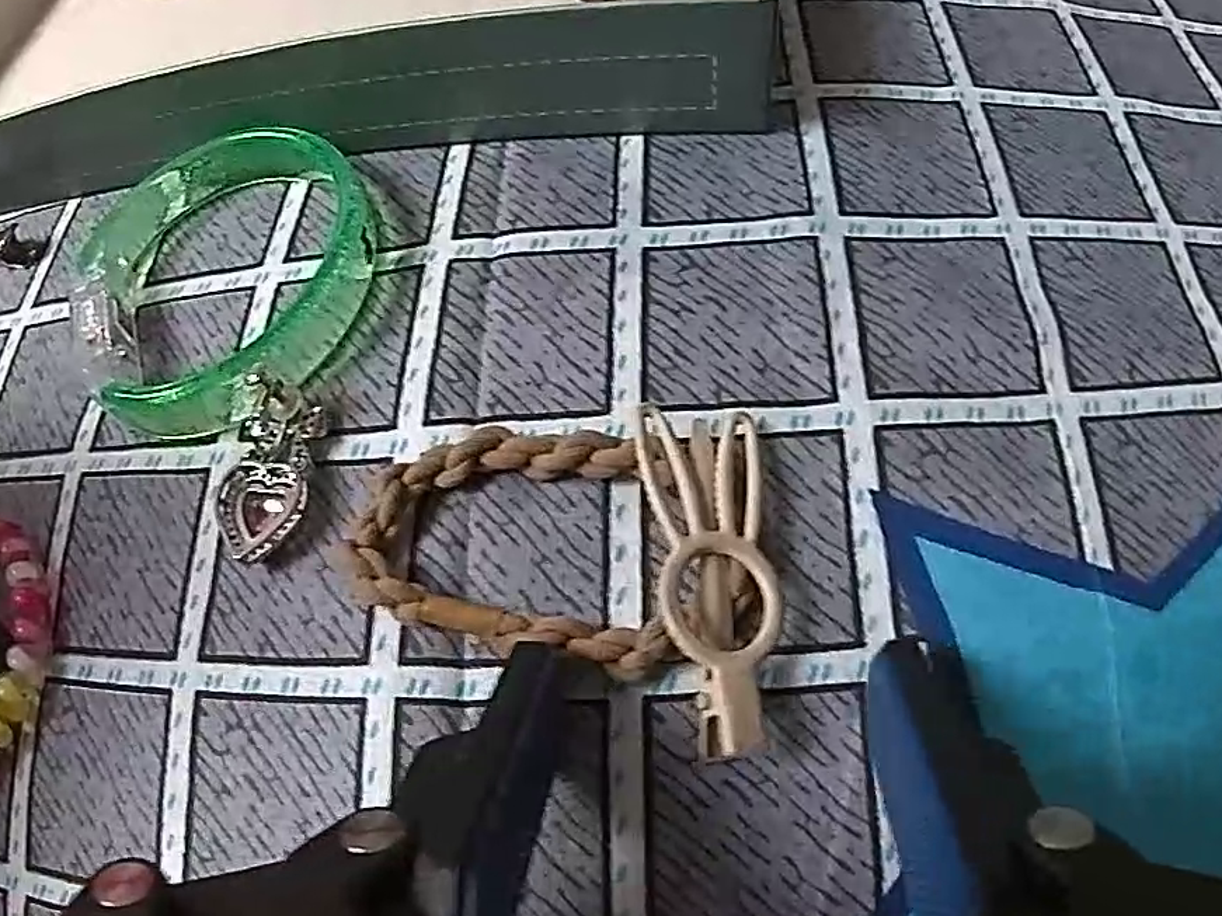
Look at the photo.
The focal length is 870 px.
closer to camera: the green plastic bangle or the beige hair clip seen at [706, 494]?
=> the beige hair clip
